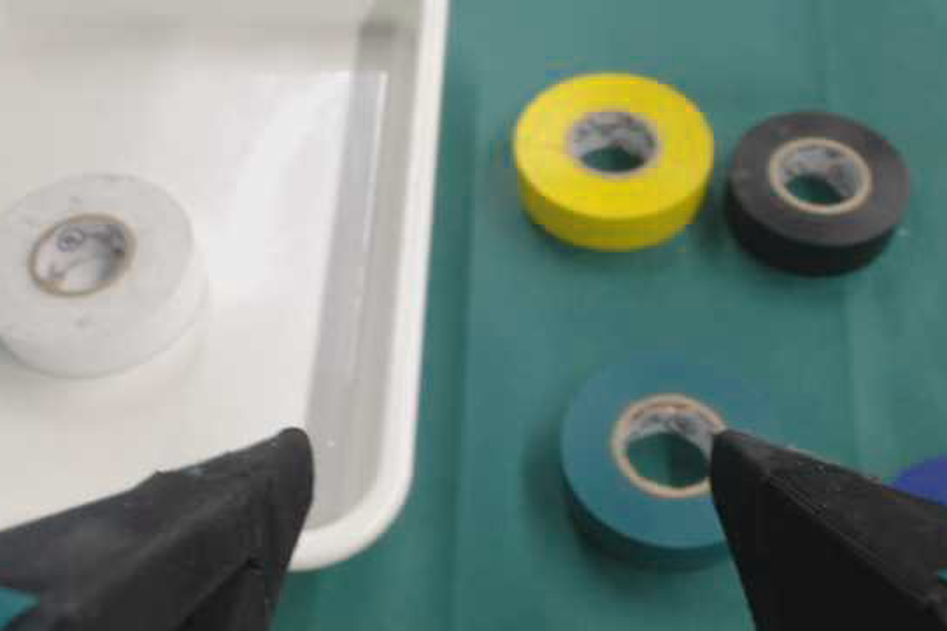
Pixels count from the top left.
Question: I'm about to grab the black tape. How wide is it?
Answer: 6.3 centimeters.

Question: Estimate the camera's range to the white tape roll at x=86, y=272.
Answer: 39.8 centimeters.

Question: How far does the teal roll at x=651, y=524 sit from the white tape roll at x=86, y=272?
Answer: 22.0 centimeters.

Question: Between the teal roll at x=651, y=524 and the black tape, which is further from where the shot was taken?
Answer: The black tape.

